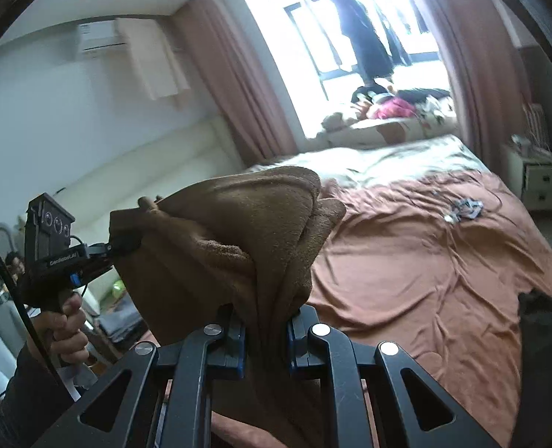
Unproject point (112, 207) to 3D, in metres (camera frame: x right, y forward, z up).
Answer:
(-0.931, 1.110, 0.096)

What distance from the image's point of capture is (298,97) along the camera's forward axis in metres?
1.72

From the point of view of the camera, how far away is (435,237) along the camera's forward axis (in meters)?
0.60

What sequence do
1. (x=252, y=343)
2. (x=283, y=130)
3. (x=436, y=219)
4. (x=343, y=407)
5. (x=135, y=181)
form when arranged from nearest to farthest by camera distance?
(x=343, y=407) < (x=252, y=343) < (x=436, y=219) < (x=135, y=181) < (x=283, y=130)

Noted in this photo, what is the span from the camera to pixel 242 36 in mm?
1403

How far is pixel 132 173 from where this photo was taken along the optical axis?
125.2 centimetres

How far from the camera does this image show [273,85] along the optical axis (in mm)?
1617

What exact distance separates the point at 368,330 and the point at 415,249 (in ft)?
1.04

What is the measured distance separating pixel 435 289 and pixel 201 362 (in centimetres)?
58.1

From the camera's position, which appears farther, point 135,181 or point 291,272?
point 135,181

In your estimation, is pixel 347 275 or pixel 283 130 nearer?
pixel 347 275

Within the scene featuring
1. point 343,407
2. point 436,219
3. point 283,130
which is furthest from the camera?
point 283,130

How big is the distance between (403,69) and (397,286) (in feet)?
6.70

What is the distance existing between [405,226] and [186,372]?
0.78 metres

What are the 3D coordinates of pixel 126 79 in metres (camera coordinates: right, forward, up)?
(-1.046, 1.188, 1.036)

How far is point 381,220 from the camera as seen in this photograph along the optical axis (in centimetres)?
75.0

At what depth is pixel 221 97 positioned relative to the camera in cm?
171.3

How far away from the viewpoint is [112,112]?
113.5 cm

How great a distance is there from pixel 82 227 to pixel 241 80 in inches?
59.27

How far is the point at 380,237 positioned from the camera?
72.7 centimetres

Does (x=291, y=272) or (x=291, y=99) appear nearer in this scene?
(x=291, y=272)

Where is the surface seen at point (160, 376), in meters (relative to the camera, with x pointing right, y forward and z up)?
(-0.041, 0.064, -0.055)

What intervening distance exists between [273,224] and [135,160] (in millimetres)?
1528
